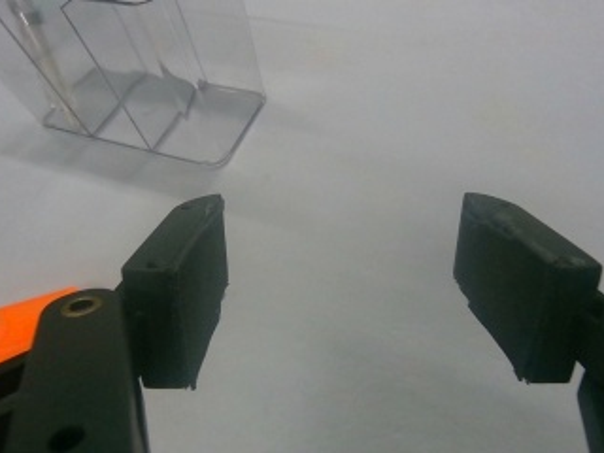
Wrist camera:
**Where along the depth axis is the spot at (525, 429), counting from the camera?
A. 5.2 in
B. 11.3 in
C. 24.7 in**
A. 5.2 in

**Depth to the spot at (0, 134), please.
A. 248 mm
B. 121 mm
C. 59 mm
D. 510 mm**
A. 248 mm

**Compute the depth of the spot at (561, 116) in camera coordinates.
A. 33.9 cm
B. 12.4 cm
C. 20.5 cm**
C. 20.5 cm

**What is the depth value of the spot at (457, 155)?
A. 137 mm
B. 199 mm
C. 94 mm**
B. 199 mm

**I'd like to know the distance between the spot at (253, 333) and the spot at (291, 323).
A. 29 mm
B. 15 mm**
B. 15 mm

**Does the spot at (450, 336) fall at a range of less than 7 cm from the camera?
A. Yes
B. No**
B. No

